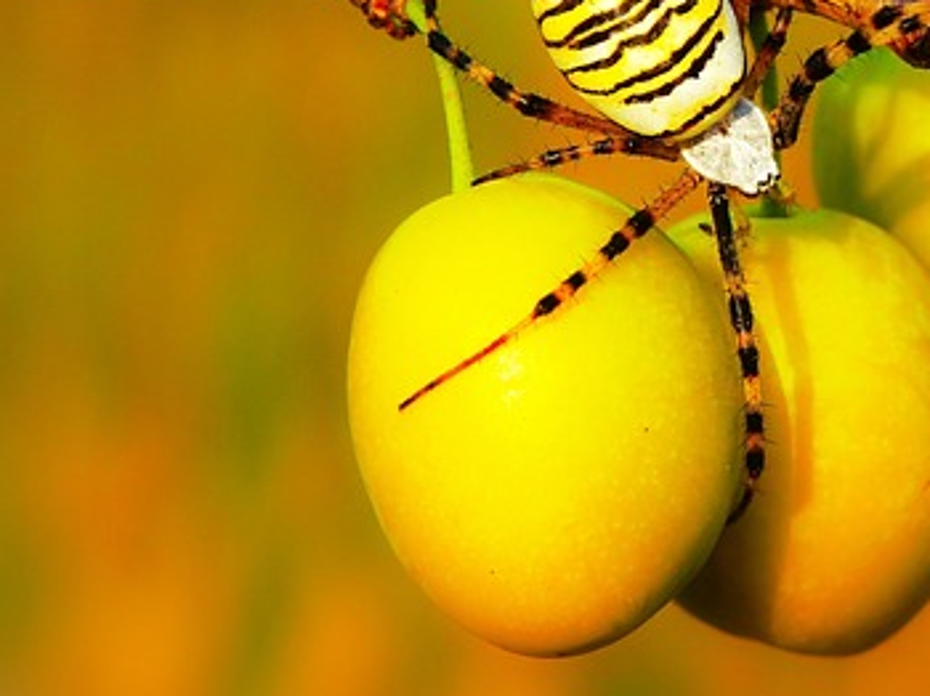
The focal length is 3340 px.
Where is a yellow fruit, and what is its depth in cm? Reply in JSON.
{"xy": [546, 418], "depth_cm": 16.5}
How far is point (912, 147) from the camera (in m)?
0.195
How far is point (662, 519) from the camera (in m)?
0.167
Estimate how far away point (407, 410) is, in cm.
16.7
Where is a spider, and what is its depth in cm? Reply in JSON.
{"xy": [686, 78], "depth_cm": 18.2}
